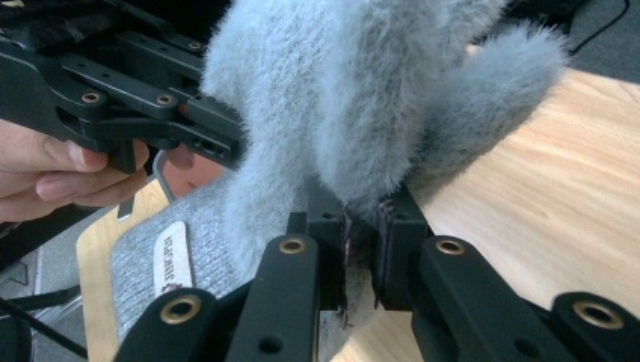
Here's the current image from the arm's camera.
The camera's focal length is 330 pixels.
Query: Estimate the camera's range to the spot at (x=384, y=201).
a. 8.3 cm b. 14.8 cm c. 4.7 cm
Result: a
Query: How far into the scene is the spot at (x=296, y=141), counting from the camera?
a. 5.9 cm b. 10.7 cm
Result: b
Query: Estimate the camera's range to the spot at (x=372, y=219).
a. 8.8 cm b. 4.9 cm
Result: a
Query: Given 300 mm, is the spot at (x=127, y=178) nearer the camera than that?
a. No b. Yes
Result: b
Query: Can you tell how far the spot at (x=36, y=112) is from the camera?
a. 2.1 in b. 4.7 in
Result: b
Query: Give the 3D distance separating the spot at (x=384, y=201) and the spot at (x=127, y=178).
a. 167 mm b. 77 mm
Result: a
